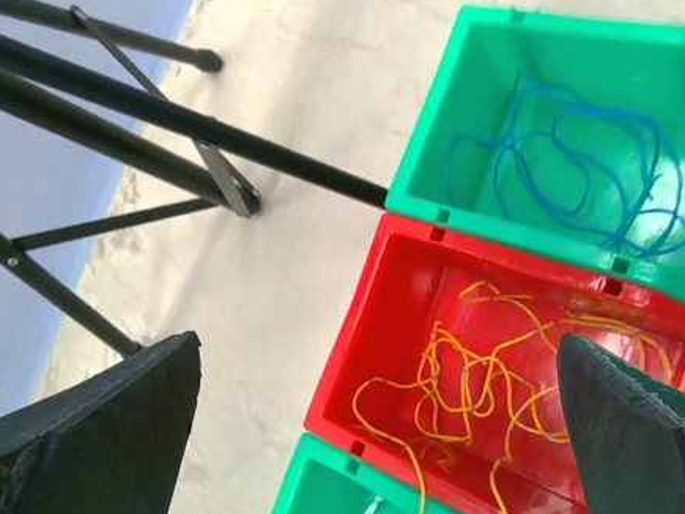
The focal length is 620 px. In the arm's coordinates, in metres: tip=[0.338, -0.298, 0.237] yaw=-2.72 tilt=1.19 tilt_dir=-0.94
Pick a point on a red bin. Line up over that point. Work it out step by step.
Red bin: at (353, 376)
Spot straight below the gripper: (570, 395)
Error right in the picture: about -0.098 m
Error up in the picture: about 0.009 m
Picture right, in the arm's axes = (cos(yaw), sin(yaw)) = (cos(-2.72), sin(-2.72)) = (-0.912, -0.409)
Picture up, in the arm's axes = (-sin(yaw), cos(yaw)) = (0.409, -0.912)
Move = error right * picture right + error up * picture up = -0.098 * (-0.912, -0.409) + 0.009 * (0.409, -0.912) = (0.093, 0.032) m
Goal = tip + move = (0.338, -0.298) + (0.093, 0.032) = (0.431, -0.266) m
Distance to move = sqrt(0.093^2 + 0.032^2) = 0.098 m
Already lined up (within 0.02 m)? 0.098 >= 0.02, so no
